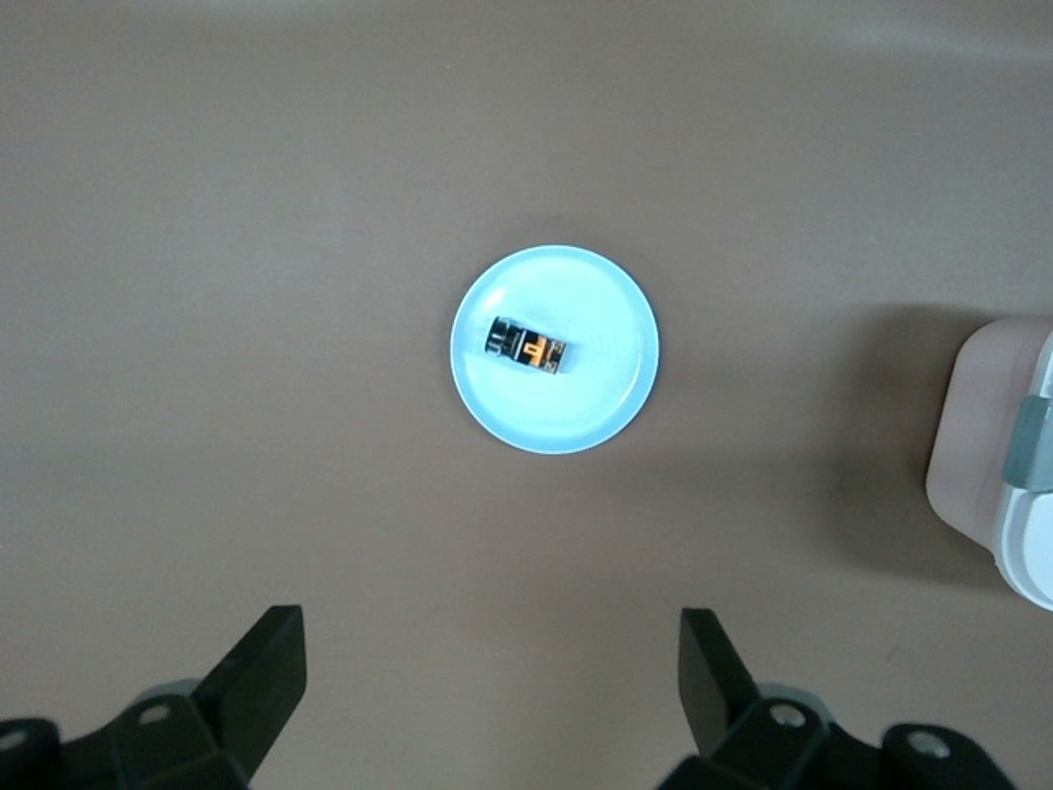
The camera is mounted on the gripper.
I want to know how far the light blue plate is from the camera.
(A) 11.5in
(B) 22.6in
B
In the real world, how wide is the light blue plate?
(A) 7.3in
(B) 10.7in
A
